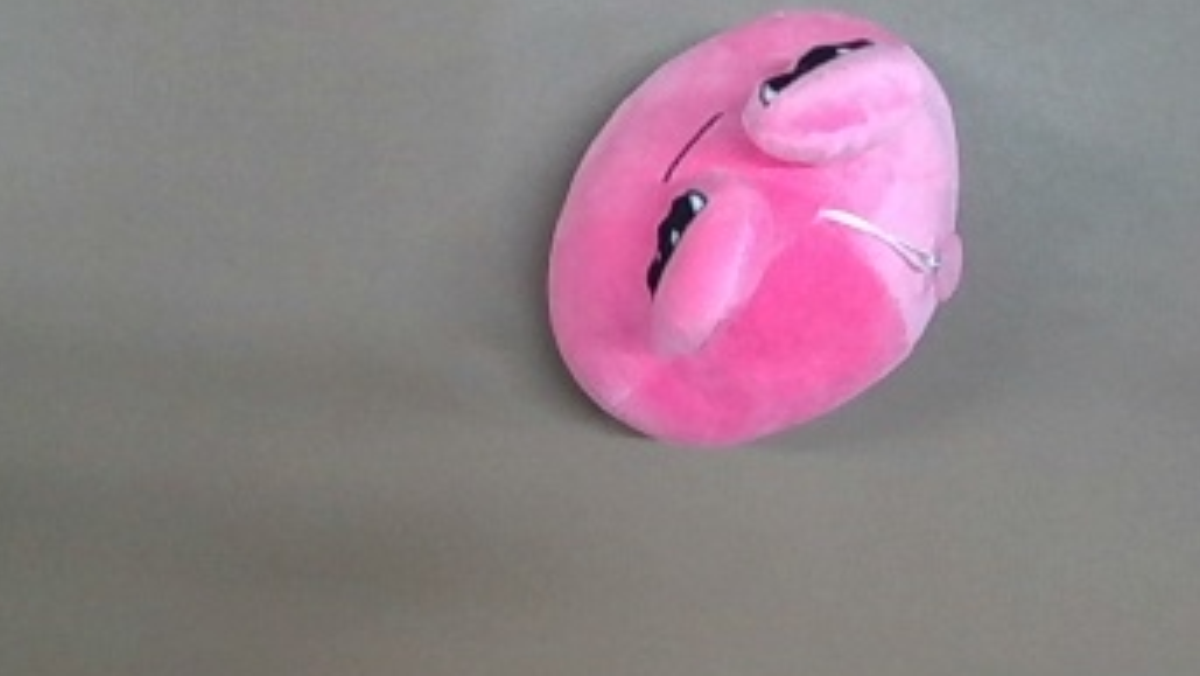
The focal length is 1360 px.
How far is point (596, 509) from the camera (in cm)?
63.5
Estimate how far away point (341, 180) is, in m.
0.613
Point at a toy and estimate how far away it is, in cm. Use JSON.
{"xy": [757, 250], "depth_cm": 46.1}
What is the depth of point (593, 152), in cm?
56.4
